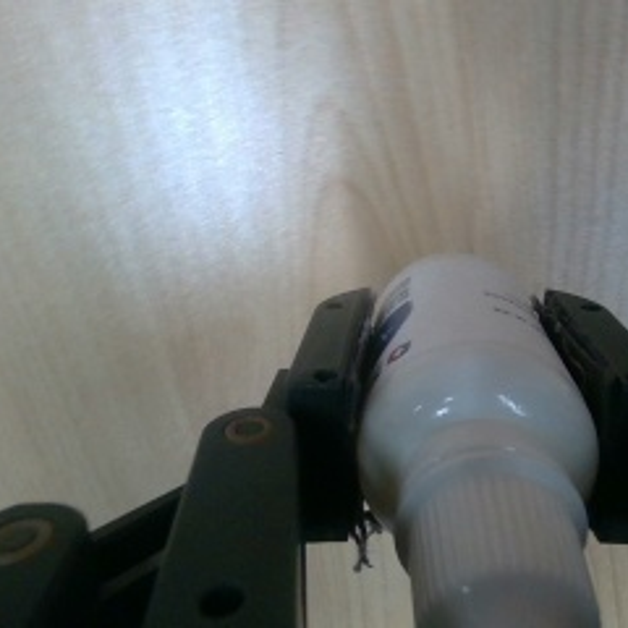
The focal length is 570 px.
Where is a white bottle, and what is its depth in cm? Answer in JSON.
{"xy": [480, 438], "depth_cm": 6.6}
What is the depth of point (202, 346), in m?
0.135
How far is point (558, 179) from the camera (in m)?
0.121
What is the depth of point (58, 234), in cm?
12.2
